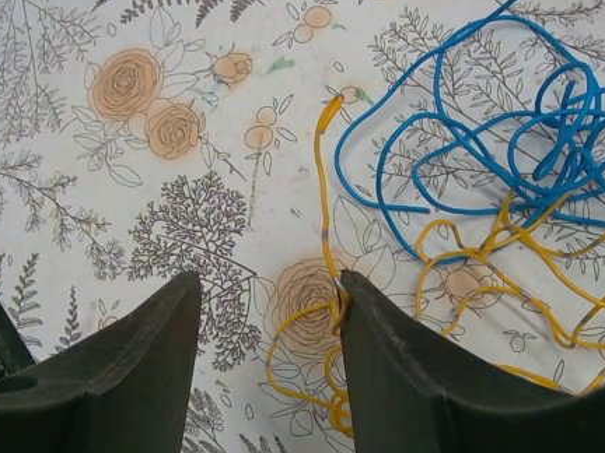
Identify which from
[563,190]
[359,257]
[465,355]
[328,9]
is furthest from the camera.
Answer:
[328,9]

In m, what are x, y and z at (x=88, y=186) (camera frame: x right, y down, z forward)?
(-0.101, -0.019, 0.253)

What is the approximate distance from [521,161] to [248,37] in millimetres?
131

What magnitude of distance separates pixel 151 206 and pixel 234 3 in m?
0.105

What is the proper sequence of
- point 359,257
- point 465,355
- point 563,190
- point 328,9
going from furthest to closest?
point 328,9 > point 359,257 > point 563,190 > point 465,355

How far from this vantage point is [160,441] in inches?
3.85

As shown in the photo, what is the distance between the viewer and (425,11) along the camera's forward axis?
0.229 meters

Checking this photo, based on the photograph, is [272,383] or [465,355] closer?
[465,355]

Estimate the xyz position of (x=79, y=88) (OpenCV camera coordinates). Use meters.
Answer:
(-0.113, -0.070, 0.271)

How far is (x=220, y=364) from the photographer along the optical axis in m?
0.213

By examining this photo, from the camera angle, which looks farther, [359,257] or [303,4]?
[303,4]

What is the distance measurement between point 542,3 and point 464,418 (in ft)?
0.684

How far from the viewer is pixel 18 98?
0.281m

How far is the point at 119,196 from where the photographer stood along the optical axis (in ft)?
0.810

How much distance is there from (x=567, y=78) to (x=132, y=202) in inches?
7.24

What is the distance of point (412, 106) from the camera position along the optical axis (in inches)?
8.65

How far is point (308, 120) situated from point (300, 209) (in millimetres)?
39

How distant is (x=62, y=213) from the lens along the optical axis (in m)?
0.253

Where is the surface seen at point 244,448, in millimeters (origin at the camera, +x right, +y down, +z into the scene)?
(-22, 81, 203)

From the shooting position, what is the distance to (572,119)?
0.200 meters

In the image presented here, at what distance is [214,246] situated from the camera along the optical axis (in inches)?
8.95

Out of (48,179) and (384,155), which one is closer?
(384,155)
